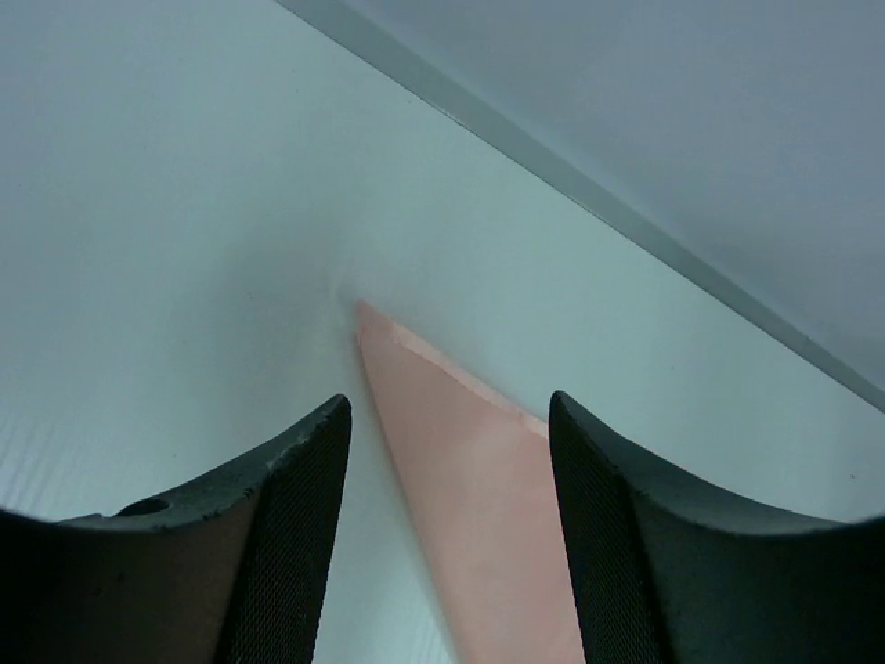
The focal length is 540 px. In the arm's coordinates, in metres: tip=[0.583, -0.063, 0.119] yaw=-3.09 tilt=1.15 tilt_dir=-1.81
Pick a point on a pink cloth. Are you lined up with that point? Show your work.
Pink cloth: at (472, 455)
Spot straight below the gripper: (319, 415)
Offset right in the image ~ 0.078 m
Offset up in the image ~ -0.019 m
Image right, in the arm's axes = (cos(yaw), sin(yaw)) = (cos(-3.09), sin(-3.09)) = (-0.999, -0.052)
Image up, in the arm's axes = (-sin(yaw), cos(yaw)) = (0.052, -0.999)
Move = offset right * image right + offset up * image up = 0.078 * (-0.999, -0.052) + (-0.019) * (0.052, -0.999) = (-0.079, 0.015) m
Target = tip + move = (0.583, -0.063) + (-0.079, 0.015) = (0.504, -0.048) m
Length of the move = sqrt((-0.079)**2 + 0.015**2) = 0.080 m
Lined up (within 0.02 m)? 0.080 >= 0.02, so no
